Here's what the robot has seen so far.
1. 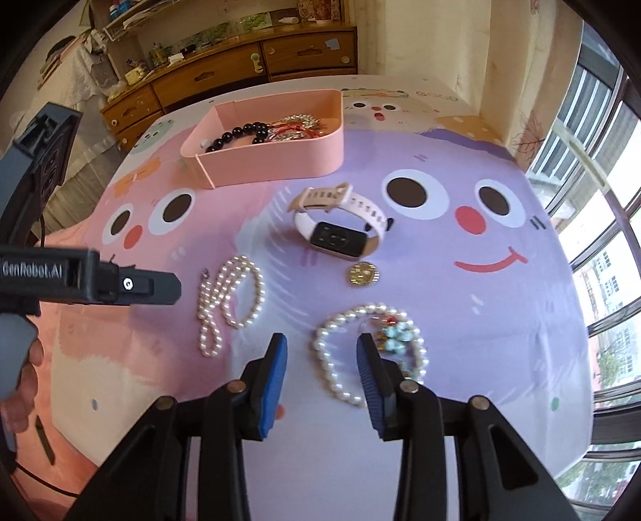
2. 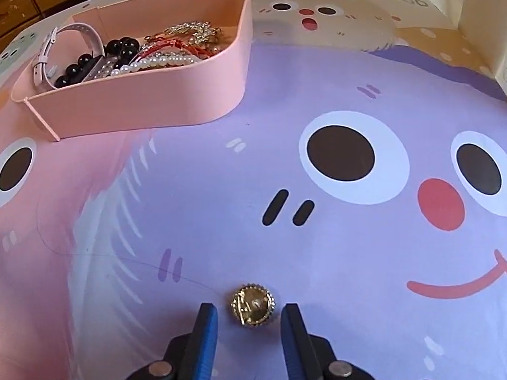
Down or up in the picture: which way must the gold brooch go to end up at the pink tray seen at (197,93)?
up
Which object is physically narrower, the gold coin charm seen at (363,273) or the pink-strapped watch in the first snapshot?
gold coin charm
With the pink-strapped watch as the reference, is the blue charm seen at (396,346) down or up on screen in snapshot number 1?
down
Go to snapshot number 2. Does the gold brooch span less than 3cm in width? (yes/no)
Yes
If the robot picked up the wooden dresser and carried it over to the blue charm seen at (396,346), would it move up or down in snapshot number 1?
down
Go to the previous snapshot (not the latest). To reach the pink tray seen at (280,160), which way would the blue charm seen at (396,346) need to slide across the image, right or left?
left
